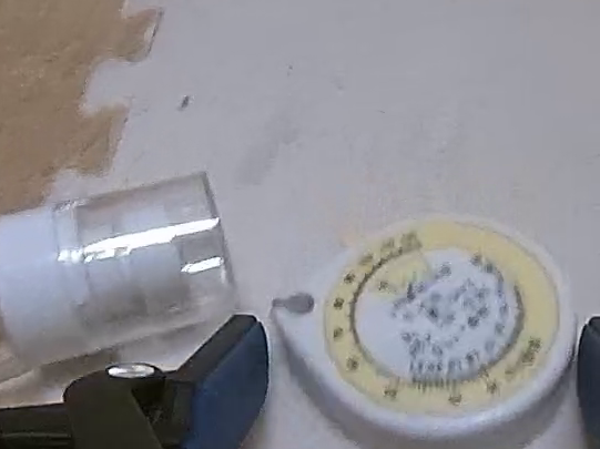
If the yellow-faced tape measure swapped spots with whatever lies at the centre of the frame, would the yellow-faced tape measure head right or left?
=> left
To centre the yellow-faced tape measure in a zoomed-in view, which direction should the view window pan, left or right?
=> right
